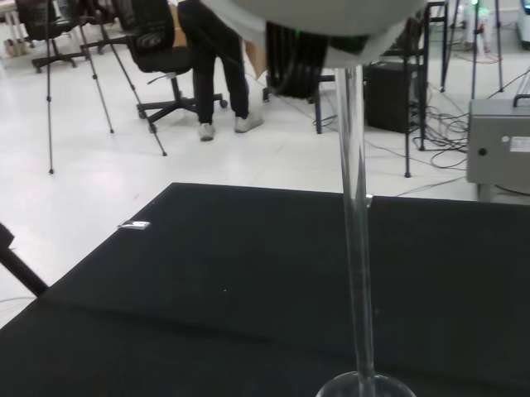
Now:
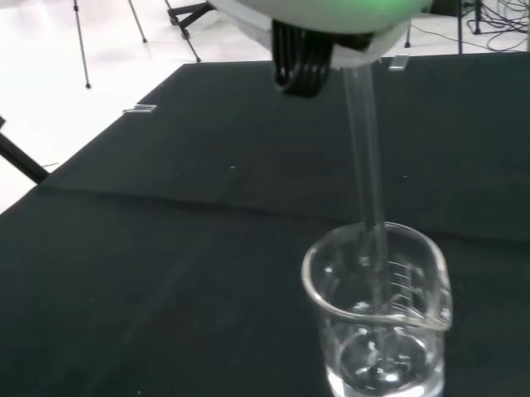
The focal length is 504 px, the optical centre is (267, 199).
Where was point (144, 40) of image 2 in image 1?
[111, 131]
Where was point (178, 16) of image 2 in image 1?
[147, 111]
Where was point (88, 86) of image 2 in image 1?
[51, 172]
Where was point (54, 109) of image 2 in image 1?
[14, 193]
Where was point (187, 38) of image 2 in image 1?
[154, 132]
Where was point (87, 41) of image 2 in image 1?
[53, 127]
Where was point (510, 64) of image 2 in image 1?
[458, 211]
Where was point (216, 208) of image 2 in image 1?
[211, 331]
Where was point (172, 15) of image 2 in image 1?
[141, 109]
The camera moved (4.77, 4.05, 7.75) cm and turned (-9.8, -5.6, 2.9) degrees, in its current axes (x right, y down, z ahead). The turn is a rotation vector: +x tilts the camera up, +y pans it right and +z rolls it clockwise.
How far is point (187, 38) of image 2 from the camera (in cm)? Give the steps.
Same point in image 1: (154, 132)
Lens distortion: small
Without the rotation = (154, 132) rotated by (9.8, 5.6, -2.9) degrees = (196, 48)
Parallax in y = 48 − 38 = 10 px
Pixels from centre = 48 − 199 = -151 px
Depth = (focal length × move down − pixels from centre × move ahead) ÷ parallax = (504 × 4.05 − (-151) × 7.75) ÷ 10 = (2041.2 − (-1170.25)) ÷ 10 = 3211.45 ÷ 10 = 321.1 cm
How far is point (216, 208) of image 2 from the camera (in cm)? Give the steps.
Same point in image 1: (211, 331)
Lens distortion: small
Without the rotation = (211, 331) rotated by (9.8, 5.6, -2.9) degrees = (266, 243)
Parallax in x = 266 − 216 = 50 px
Pixels from centre = 266 − 267 = -1 px
Depth = (focal length × move right − pixels from centre × move ahead) ÷ parallax = (504 × 4.77 − (-1) × 7.75) ÷ 50 = (2404.08 − (-7.75)) ÷ 50 = 2411.83 ÷ 50 = 48.2 cm
